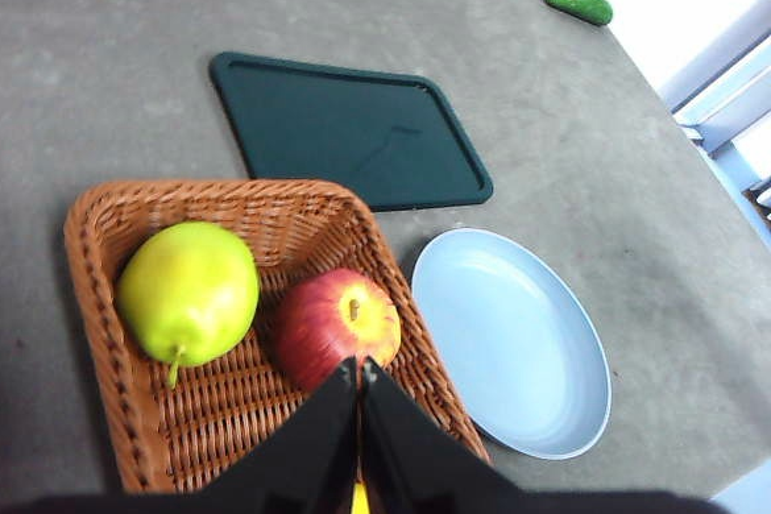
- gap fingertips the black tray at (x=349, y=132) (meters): 0.447
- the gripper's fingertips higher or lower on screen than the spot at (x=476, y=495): higher
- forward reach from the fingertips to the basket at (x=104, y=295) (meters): 0.149
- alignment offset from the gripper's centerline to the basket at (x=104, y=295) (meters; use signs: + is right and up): [-0.122, -0.047]
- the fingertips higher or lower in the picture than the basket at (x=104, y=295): lower
